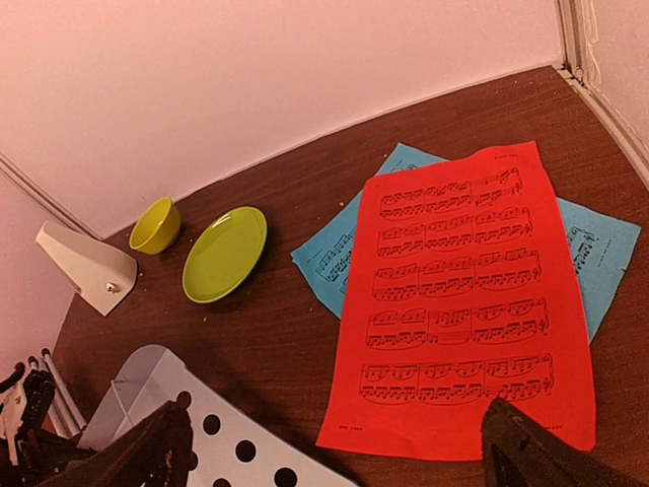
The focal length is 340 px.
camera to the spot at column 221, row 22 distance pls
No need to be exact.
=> Approx. 41 cm.
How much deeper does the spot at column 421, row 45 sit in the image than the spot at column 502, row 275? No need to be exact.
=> Approx. 15 cm.
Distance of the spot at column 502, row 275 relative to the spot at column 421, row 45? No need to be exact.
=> Approx. 34 cm.
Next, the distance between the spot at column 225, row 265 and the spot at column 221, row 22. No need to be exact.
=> Approx. 35 cm.
